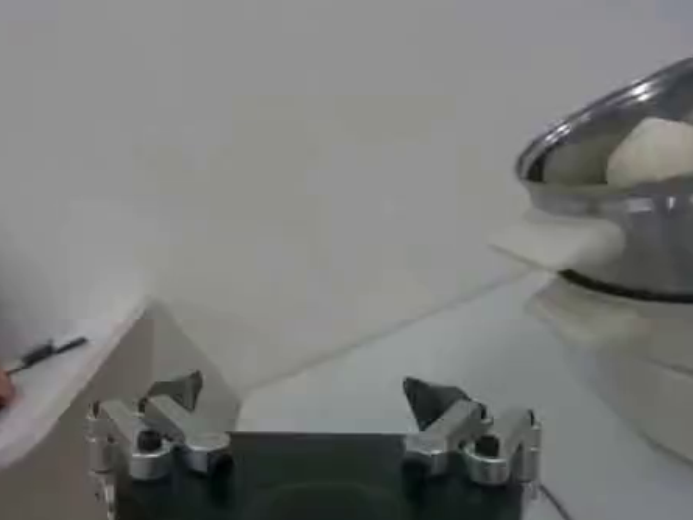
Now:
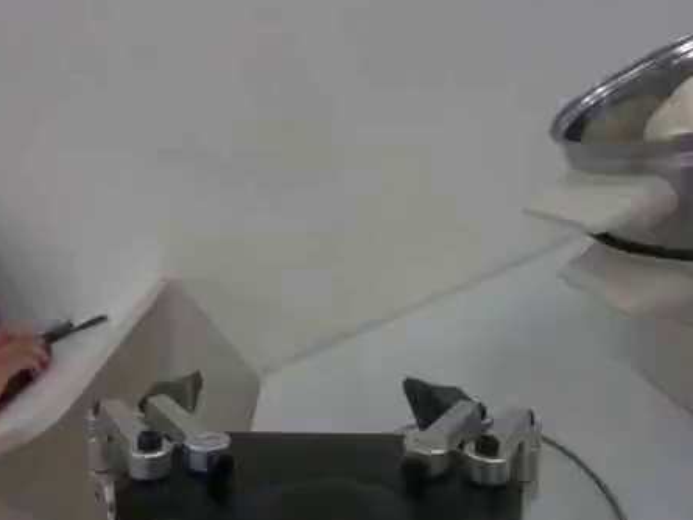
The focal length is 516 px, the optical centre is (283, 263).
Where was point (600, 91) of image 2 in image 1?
[561, 129]
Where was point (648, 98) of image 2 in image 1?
[608, 137]
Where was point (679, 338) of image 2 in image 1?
[636, 370]
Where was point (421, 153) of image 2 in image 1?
[398, 179]
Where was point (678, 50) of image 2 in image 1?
[632, 93]
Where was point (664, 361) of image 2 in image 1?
[624, 392]
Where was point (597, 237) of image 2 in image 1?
[558, 273]
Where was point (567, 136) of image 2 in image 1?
[530, 174]
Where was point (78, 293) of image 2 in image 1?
[58, 314]
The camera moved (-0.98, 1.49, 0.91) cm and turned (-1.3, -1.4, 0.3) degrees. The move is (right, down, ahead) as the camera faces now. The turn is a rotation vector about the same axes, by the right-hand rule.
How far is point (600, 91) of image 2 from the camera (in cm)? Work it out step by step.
Match in image 1: (561, 129)
Lens distortion: small
With the camera's turn undone = (561, 129) rotated by (1.3, 1.4, -0.3) degrees = (579, 113)
Shift in y = 113 - 91 = 22 px
Pixels from centre = 113 - 263 = -150 px
Depth = (focal length × move down - pixels from centre × move ahead) / shift = (516 × 1.49 - (-150) × 0.91) / 22 = (768.84 - (-136.5)) / 22 = 905.34 / 22 = 41.2 cm
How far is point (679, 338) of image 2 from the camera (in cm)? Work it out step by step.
Match in image 1: (636, 370)
Lens distortion: small
With the camera's turn undone = (636, 370) rotated by (1.3, 1.4, -0.3) degrees = (654, 358)
Shift in x = 654 - 679 = -25 px
Pixels from centre = 654 - 283 = 371 px
Depth = (focal length × move right - pixels from centre × move ahead) / shift = (516 × (-0.98) - 371 × 0.91) / (-25) = (-505.68 - 337.61) / (-25) = -843.29 / (-25) = 33.7 cm
